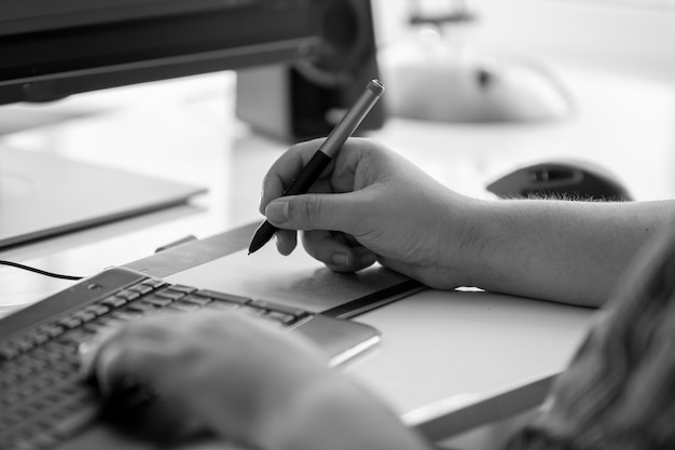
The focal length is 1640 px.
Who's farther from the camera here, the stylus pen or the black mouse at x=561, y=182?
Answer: It would be the black mouse.
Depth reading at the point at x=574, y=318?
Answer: Estimated at 0.975 metres.
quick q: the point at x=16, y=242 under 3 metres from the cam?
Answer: Yes
